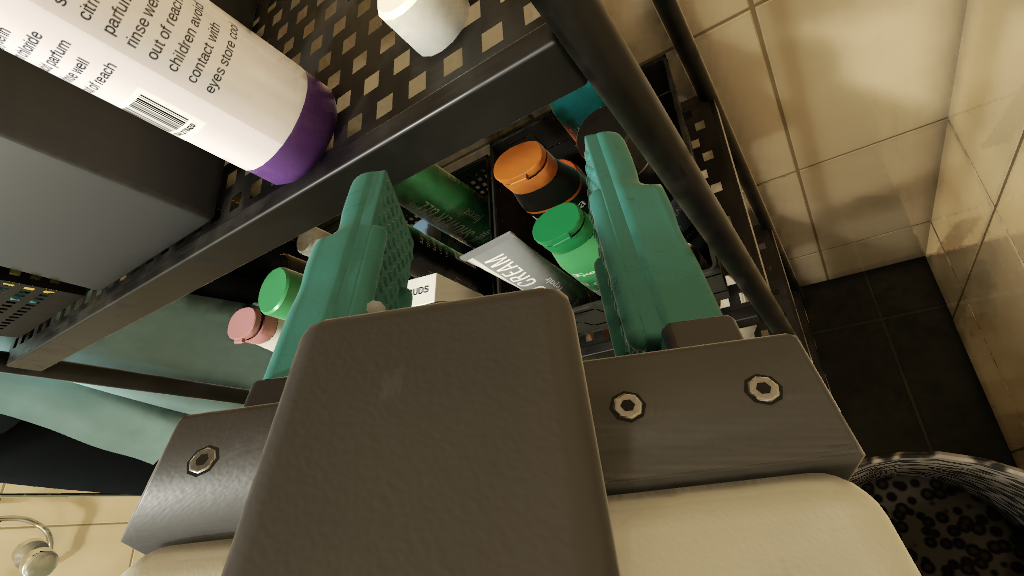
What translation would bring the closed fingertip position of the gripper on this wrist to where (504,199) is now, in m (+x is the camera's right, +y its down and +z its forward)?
(-0.002, -0.069, 0.412)

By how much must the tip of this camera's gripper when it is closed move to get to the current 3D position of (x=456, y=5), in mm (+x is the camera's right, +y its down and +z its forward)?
(-16, -85, 50)

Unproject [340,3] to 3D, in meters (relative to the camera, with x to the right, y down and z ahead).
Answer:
(-0.097, -0.160, 0.288)

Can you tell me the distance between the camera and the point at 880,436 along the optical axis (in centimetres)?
100.5

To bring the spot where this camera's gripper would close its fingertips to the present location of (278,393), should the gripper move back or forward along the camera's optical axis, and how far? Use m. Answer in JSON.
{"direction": "back", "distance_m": 0.064}

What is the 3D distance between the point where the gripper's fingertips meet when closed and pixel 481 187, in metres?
0.50

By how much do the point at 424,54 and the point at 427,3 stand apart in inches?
0.95

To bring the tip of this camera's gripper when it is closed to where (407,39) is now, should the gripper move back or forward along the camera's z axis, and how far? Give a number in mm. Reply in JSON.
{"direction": "forward", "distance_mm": 56}

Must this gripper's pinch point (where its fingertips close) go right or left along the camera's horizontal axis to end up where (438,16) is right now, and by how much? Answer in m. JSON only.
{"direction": "left", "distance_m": 0.023}

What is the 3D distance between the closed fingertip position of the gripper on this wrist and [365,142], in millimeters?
99

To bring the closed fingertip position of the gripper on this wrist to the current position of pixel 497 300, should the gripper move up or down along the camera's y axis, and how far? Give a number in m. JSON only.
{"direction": "down", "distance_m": 0.030}

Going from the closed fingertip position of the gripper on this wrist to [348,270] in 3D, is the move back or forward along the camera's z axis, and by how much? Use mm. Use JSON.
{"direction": "back", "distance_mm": 39}

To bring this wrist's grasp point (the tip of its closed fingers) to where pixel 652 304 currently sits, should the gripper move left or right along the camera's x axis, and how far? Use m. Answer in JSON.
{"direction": "right", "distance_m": 0.032}

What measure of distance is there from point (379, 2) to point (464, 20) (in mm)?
35

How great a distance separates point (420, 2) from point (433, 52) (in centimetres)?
2.2

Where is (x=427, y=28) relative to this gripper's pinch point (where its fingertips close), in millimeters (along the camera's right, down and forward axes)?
(-28, -75, 49)

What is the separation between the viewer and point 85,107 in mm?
254

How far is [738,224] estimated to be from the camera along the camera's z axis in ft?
1.62

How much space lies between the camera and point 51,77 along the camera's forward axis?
24.5cm

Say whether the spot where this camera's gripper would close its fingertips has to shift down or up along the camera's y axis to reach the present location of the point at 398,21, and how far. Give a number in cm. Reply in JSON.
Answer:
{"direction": "up", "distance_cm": 7.6}
